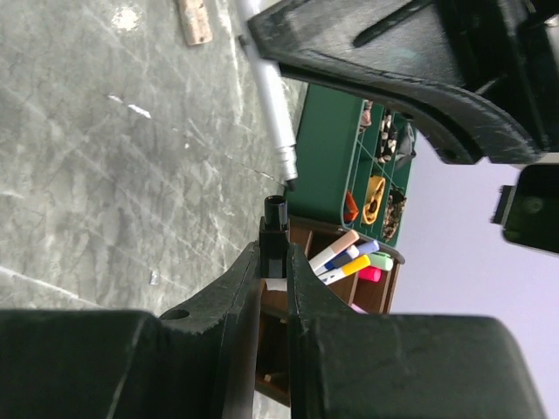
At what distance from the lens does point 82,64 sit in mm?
211

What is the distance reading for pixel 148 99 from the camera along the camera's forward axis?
253mm

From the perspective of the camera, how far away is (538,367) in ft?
1.654

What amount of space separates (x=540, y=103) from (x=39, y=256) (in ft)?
0.871

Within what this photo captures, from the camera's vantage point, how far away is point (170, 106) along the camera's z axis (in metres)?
0.271

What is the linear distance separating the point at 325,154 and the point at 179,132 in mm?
185

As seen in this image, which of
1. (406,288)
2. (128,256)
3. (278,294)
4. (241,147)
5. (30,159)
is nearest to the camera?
(30,159)

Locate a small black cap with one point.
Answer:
(276, 210)

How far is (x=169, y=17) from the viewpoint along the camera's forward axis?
0.259 meters

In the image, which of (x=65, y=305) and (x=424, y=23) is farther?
(x=65, y=305)

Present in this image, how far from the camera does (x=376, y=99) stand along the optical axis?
146 mm

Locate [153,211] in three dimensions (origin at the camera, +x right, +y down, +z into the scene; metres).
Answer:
(-0.105, 0.003, 0.270)

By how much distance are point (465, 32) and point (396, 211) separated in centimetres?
53.2

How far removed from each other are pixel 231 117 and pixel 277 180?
10.8 cm

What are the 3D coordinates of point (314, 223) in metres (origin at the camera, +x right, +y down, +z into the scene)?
(0.032, 0.017, 0.388)

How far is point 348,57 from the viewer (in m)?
0.120

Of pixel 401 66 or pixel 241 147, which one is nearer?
pixel 401 66

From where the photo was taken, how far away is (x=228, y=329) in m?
0.069
